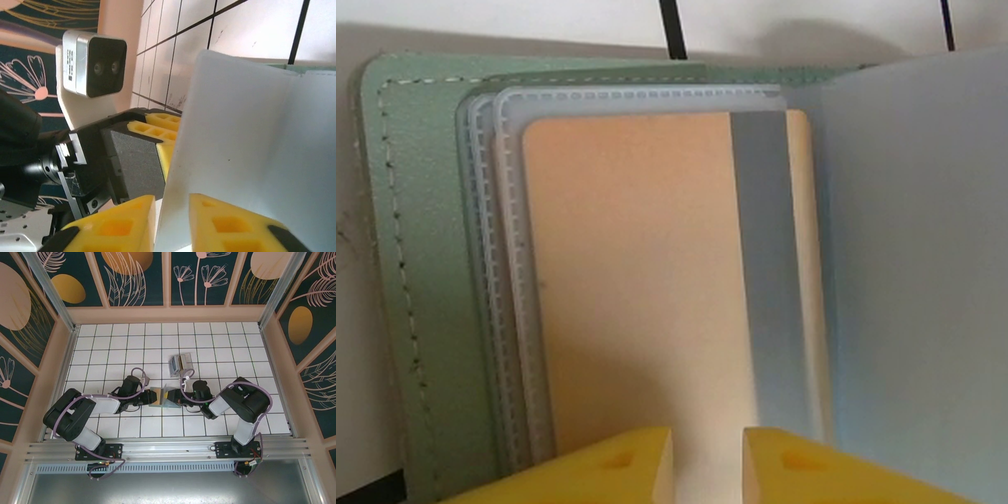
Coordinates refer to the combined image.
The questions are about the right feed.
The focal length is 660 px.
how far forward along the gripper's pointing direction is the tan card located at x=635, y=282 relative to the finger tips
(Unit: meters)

Approx. 0.012 m

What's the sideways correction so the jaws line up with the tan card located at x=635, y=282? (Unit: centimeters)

Left by 1.1 cm

